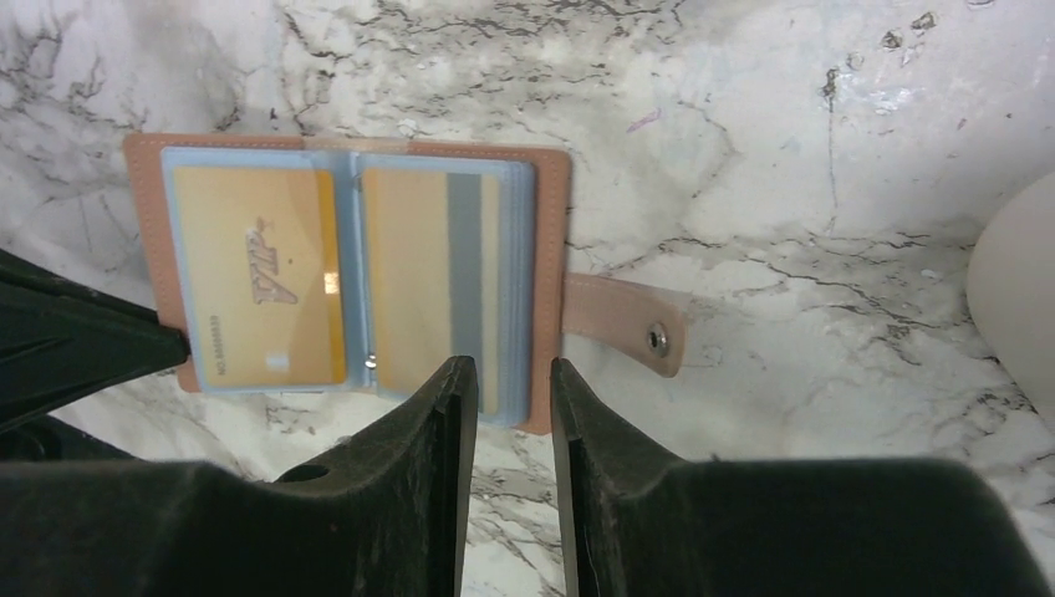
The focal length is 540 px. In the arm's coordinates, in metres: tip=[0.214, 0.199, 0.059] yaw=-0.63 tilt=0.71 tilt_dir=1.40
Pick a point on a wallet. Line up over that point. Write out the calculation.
Wallet: pixel (357, 255)
Spot straight below the gripper: (560, 326)
Gap right in the picture ~ -0.075 m
Gap up in the picture ~ 0.023 m
Picture right, in the arm's axes = (cos(yaw), sin(yaw)) = (cos(-0.63), sin(-0.63)) = (0.808, -0.589)
Picture up, in the arm's axes = (-sin(yaw), cos(yaw)) = (0.589, 0.808)
Move = gap right * picture right + gap up * picture up = -0.075 * (0.808, -0.589) + 0.023 * (0.589, 0.808) = (-0.047, 0.063) m
New position = tip + move = (0.214, 0.199) + (-0.047, 0.063) = (0.167, 0.262) m
Length of the move = sqrt((-0.047)**2 + 0.063**2) = 0.079 m
Lined up to begin with (within 0.02 m)? 0.079 >= 0.02, so no
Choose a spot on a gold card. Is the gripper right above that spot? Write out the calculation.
Gold card: pixel (258, 212)
Spot straight below the gripper: (560, 326)
Gap right in the picture ~ -0.104 m
Gap up in the picture ~ 0.041 m
Picture right, in the arm's axes = (cos(yaw), sin(yaw)) = (cos(-0.63), sin(-0.63)) = (0.808, -0.589)
Picture up, in the arm's axes = (-sin(yaw), cos(yaw)) = (0.589, 0.808)
Move = gap right * picture right + gap up * picture up = -0.104 * (0.808, -0.589) + 0.041 * (0.589, 0.808) = (-0.060, 0.094) m
New position = tip + move = (0.214, 0.199) + (-0.060, 0.094) = (0.154, 0.293) m
Length of the move = sqrt((-0.060)**2 + 0.094**2) = 0.112 m
Lined up (within 0.02 m)? 0.112 >= 0.02, so no
